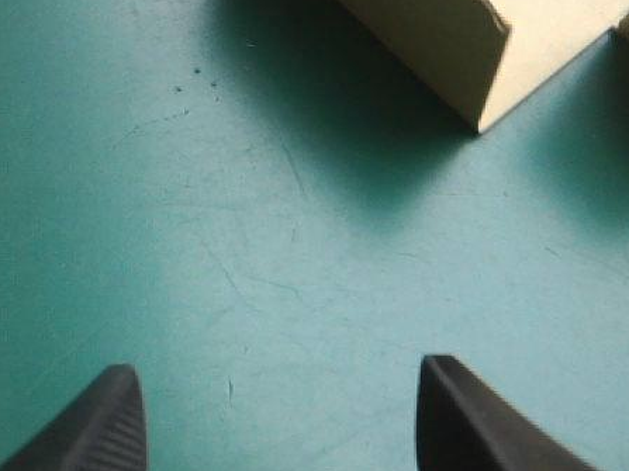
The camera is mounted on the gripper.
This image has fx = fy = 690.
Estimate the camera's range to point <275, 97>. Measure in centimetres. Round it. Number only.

32

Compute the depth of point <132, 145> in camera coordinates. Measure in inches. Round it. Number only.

12

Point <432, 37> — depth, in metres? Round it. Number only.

0.31

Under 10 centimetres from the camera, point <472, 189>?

No.

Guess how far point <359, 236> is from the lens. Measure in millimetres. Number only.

303

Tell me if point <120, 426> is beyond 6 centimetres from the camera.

Yes.

